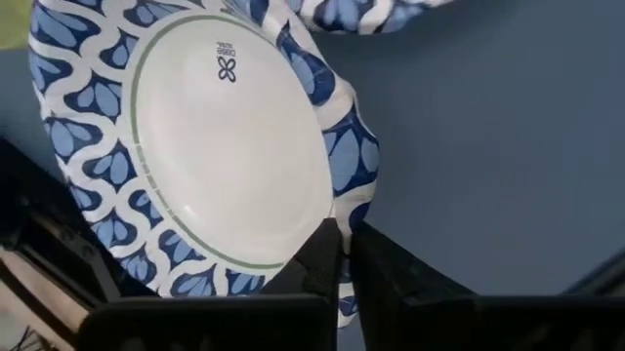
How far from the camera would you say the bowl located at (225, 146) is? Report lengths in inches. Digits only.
6.1
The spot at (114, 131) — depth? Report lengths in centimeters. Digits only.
15.6
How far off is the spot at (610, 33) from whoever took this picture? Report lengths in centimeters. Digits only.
15.6
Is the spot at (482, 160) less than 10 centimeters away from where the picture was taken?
no
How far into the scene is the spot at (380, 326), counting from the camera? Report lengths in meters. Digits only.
0.070
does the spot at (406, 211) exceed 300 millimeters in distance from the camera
no
